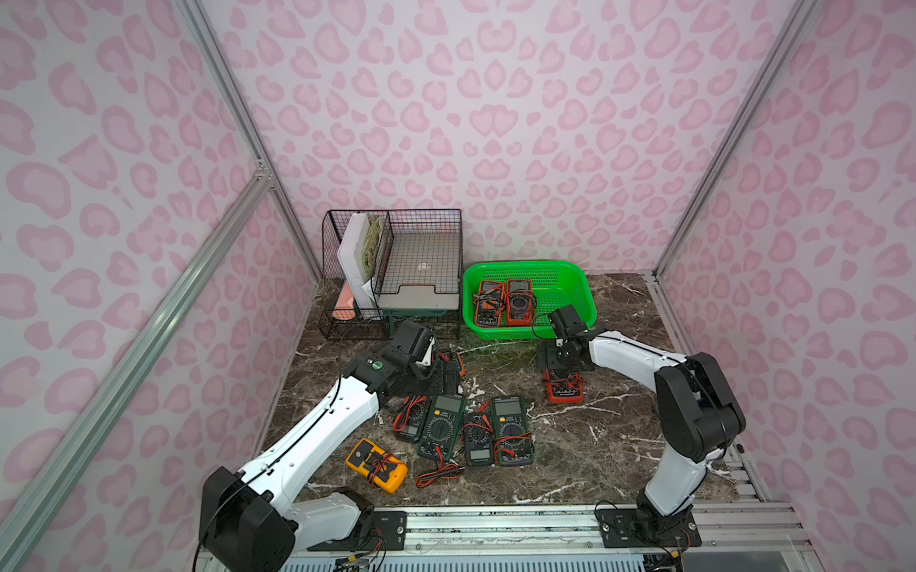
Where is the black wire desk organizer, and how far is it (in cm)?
(383, 260), 108.1 cm
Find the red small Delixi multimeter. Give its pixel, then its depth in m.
(521, 301), 1.081 m
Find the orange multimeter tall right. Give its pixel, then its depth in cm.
(490, 298), 109.8 cm
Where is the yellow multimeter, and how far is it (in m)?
(384, 470), 0.786 m
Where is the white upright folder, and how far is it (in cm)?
(359, 252), 96.5 cm
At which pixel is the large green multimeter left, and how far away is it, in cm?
(442, 426), 87.0 cm
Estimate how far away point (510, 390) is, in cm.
95.9
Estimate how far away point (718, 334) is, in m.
1.004
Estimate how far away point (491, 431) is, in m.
0.852
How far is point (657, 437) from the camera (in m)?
0.874
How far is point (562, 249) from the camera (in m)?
1.205
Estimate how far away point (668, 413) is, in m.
0.512
